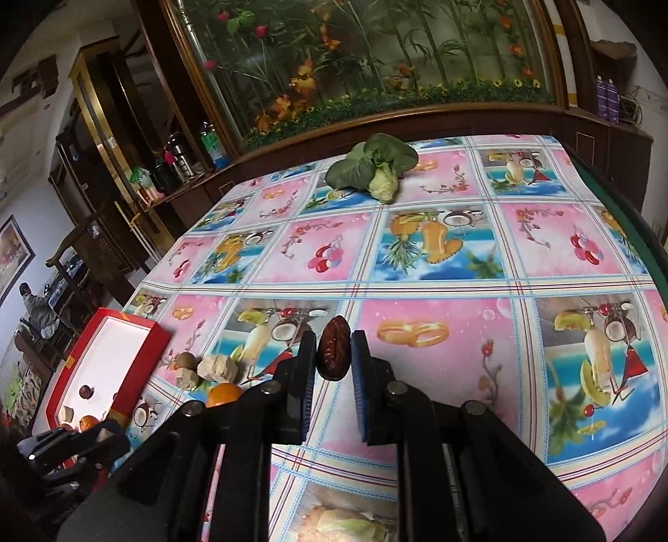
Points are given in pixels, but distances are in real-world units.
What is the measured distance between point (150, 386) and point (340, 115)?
49.55 inches

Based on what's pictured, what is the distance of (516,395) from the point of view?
0.114 metres

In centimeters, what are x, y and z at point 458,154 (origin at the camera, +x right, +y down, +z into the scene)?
(20.3, -19.3, 34.2)

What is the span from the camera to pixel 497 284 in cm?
17.8

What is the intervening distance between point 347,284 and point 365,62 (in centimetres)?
116.3

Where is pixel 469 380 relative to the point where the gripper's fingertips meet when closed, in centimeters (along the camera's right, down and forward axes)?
(8.6, 3.1, 0.7)

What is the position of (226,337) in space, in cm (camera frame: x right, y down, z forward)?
(-10.5, 6.4, 23.9)

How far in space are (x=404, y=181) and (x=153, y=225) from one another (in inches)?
88.61

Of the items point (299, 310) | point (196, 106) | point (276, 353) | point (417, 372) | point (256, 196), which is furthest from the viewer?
point (196, 106)

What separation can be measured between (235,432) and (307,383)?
0.102 ft

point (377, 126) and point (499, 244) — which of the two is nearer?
point (499, 244)

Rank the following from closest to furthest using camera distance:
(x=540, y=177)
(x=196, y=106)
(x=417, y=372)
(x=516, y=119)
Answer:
(x=417, y=372) < (x=540, y=177) < (x=516, y=119) < (x=196, y=106)

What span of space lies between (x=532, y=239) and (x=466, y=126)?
967 mm

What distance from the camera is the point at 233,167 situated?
132.5cm

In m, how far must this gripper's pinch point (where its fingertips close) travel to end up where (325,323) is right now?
0.082

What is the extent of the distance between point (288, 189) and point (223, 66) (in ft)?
3.966

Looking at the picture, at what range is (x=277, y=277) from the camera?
28.4 cm

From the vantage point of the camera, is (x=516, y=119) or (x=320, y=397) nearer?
(x=320, y=397)

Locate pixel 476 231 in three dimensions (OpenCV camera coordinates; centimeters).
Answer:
(14.9, -4.5, 23.3)

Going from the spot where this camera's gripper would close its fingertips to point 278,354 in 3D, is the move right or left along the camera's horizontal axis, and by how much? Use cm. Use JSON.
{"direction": "left", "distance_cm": 4.5}

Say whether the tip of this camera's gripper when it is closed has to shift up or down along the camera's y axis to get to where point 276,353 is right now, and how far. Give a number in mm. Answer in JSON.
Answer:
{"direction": "down", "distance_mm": 29}

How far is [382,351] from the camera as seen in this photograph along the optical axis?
0.175 metres

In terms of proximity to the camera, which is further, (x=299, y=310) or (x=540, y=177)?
(x=540, y=177)

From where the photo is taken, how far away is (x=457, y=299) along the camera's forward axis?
7.23 inches

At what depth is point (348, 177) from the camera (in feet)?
1.156

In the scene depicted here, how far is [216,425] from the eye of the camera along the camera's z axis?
6.1cm

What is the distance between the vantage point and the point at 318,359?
4.23 inches
